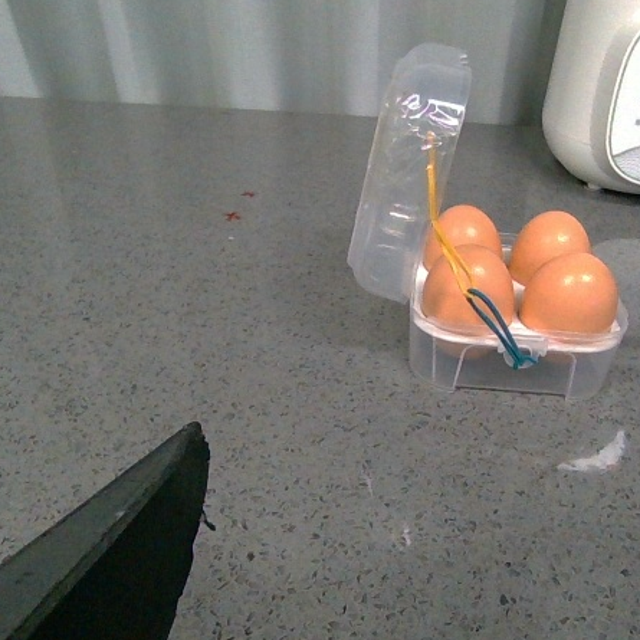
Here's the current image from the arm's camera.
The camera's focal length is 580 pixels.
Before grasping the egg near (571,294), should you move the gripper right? Yes.
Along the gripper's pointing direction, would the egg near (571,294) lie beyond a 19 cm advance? No.
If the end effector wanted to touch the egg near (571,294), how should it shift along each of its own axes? 6.8 cm right, then 4.2 cm down, then 14.0 cm forward.
